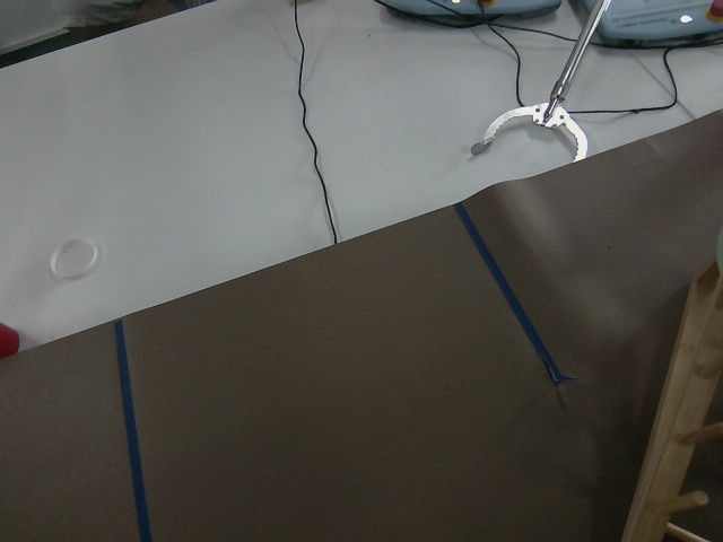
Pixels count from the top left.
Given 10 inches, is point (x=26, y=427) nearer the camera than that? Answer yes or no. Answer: No.
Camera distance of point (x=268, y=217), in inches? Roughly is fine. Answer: 29 inches.
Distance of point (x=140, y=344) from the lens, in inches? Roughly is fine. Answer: 22 inches.
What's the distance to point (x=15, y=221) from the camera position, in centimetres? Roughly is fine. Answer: 80 centimetres.
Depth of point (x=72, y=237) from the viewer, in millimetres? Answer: 775 millimetres.
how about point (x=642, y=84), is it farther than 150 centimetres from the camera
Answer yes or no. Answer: No.
